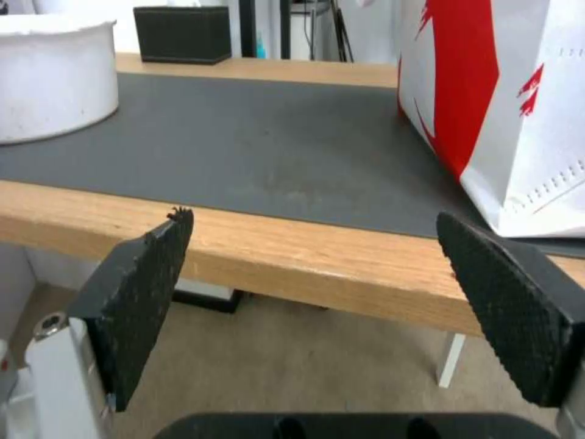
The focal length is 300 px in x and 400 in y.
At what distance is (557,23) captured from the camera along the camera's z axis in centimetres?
17.8

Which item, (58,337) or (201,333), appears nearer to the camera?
(58,337)

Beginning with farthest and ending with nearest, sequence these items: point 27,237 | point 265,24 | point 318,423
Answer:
point 265,24 → point 27,237 → point 318,423

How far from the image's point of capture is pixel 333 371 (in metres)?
1.051

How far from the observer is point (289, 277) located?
22.6 cm

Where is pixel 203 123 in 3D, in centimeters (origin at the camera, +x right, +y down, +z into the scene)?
(-12.7, -10.0, 42.1)

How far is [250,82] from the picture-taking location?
0.590 meters

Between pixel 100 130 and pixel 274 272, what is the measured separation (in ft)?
1.074

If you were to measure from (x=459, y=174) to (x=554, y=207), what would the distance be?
0.218 ft

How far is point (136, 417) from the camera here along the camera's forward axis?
0.942 meters

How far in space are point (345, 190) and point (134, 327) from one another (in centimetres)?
23.2

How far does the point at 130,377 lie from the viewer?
7.9 centimetres

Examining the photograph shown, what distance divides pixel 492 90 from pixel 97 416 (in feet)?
0.839

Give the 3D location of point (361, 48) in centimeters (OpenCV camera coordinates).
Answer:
(67.8, -126.0, 294.1)

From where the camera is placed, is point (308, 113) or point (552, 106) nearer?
point (552, 106)

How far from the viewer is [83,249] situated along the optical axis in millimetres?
267

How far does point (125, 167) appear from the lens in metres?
0.325

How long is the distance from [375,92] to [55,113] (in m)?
0.478

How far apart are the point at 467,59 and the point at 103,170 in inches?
14.04

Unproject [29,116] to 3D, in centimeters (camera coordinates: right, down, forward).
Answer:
(-30.6, -8.8, 34.2)

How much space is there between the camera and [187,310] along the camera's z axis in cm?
124.9

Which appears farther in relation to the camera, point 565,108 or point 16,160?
point 16,160

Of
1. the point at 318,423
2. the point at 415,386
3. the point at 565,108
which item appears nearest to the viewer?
the point at 318,423
